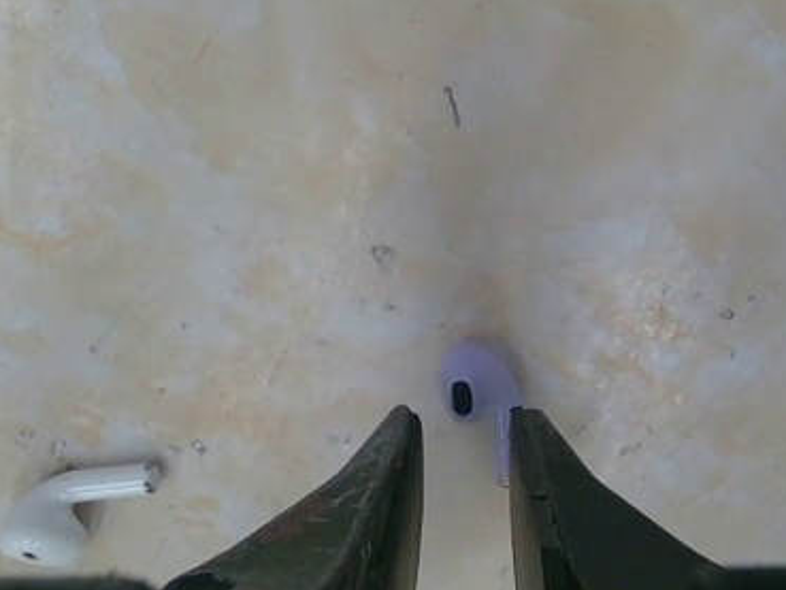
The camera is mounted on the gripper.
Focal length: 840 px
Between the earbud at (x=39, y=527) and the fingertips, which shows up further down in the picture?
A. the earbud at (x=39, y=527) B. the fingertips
A
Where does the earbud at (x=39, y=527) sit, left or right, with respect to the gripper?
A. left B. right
A
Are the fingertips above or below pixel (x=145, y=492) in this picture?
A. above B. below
A
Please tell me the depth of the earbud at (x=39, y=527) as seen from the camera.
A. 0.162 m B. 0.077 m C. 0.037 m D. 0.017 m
A
